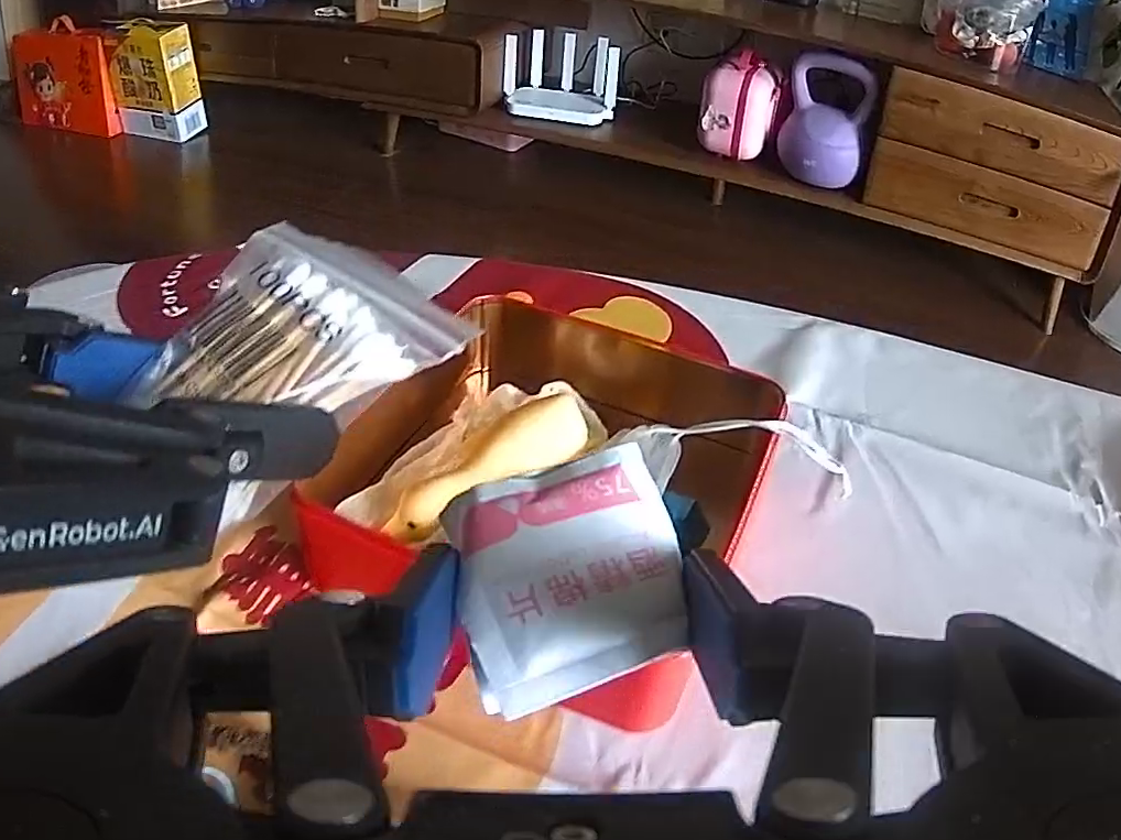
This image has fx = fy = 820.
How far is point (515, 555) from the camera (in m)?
0.135
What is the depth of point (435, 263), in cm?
59.2
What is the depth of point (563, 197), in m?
1.760
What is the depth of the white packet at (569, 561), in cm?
14.3
